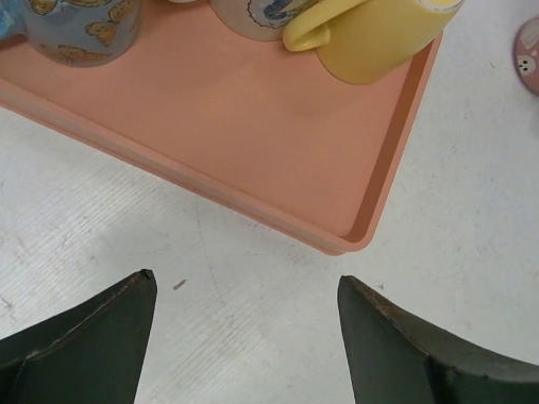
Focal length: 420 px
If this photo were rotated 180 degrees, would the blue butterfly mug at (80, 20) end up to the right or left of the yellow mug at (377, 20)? right
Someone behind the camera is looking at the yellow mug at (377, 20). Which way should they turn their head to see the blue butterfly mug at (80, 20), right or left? left
